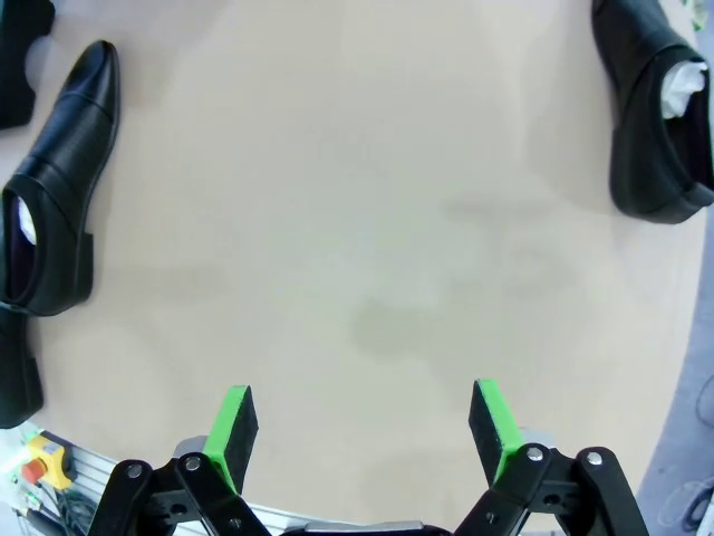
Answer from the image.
The camera is separated from point (100, 131) by 308 millimetres.
Point (288, 262) is at a depth of 332 millimetres.
The estimated depth of point (129, 198) from the camera is 340 millimetres.
